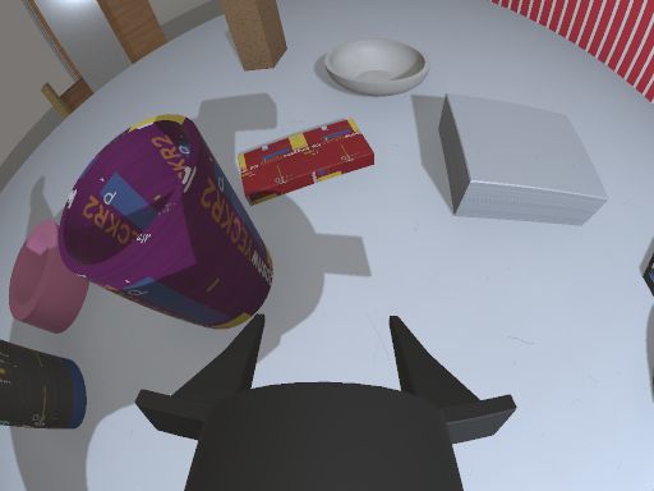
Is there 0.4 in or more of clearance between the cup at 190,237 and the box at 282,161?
yes
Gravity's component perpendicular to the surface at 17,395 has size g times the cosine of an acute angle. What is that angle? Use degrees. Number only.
90
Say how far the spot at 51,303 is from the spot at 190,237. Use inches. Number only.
8.2
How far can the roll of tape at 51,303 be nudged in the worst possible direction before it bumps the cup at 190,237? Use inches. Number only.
4.5
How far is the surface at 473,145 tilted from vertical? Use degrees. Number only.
90
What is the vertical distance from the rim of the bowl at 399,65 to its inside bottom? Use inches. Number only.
1.2
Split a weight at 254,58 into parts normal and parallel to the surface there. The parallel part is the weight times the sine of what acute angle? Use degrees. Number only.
90
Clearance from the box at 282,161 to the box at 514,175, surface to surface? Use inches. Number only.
2.3
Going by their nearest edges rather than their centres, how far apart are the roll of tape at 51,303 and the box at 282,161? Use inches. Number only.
7.0
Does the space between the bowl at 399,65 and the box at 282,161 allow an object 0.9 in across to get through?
yes
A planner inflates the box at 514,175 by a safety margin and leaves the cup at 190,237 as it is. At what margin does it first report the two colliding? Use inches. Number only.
5.1
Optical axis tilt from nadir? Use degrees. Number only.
27
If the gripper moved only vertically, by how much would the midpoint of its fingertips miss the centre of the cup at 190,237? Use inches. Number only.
3.6
